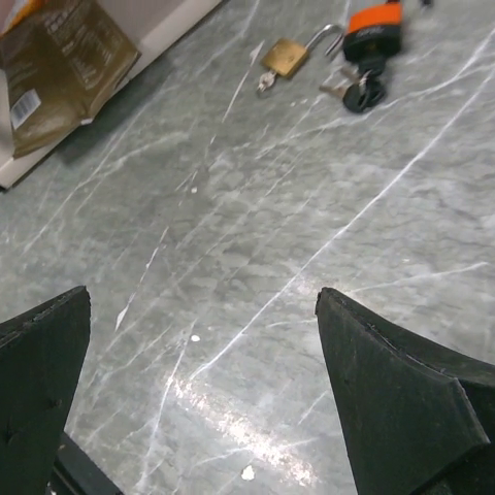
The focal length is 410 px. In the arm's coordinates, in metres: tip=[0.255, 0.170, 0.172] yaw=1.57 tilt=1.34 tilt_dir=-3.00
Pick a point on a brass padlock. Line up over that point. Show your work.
Brass padlock: pixel (285, 59)
Where the gripper would land: (333, 358)
Offset right in the picture ≈ -0.010 m
Offset up in the picture ≈ 0.276 m
Picture right, in the arm's axes = (cos(yaw), sin(yaw)) = (cos(1.57), sin(1.57)) = (0.001, 1.000)
Picture up, in the arm's axes = (-sin(yaw), cos(yaw)) = (-1.000, 0.001)
Move = offset right · picture right + offset up · picture up = -0.010 · (0.001, 1.000) + 0.276 · (-1.000, 0.001) = (-0.276, -0.010) m
New position = tip + move = (0.255, 0.170) + (-0.276, -0.010) = (-0.021, 0.160) m
Distance to move = √((-0.276)² + (-0.010)²) = 0.276 m
Lined up before the move (within 0.02 m)? 0.276 ≥ 0.02, so no
